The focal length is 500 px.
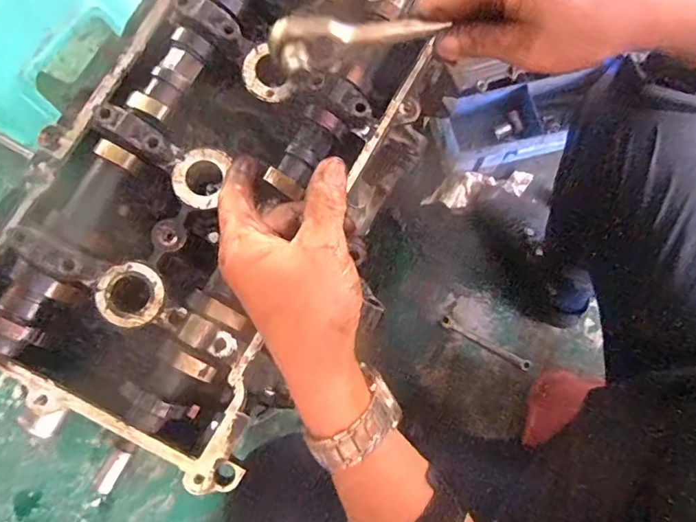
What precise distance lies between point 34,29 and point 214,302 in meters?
0.730

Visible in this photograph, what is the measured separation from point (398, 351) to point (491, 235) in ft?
0.836

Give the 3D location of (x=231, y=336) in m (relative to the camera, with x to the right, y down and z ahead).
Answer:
(-0.076, 0.049, 0.328)

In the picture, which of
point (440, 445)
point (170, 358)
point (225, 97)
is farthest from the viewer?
point (440, 445)

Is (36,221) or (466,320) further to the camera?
(466,320)

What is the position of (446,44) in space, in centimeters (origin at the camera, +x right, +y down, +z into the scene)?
(6.2, -13.6, 31.4)

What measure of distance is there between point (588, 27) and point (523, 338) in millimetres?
613

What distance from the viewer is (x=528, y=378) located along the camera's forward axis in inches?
31.15

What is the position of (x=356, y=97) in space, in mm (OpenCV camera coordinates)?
(6, -106, 327)

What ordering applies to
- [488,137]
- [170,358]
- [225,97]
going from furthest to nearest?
[488,137]
[225,97]
[170,358]

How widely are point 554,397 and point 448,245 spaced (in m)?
0.293

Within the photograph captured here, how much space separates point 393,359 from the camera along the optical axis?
802mm

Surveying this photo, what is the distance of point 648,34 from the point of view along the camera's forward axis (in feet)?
0.935

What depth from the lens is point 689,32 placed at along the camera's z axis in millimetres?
286

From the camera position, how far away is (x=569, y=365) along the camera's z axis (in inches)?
31.03

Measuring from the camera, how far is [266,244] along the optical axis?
0.265 m

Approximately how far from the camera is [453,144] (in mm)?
810

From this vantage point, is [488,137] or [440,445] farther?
[488,137]

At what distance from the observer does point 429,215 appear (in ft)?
2.850

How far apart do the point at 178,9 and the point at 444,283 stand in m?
0.621

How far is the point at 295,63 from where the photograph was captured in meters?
0.292

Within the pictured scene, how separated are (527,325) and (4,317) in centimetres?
72.9

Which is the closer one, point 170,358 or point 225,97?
point 170,358
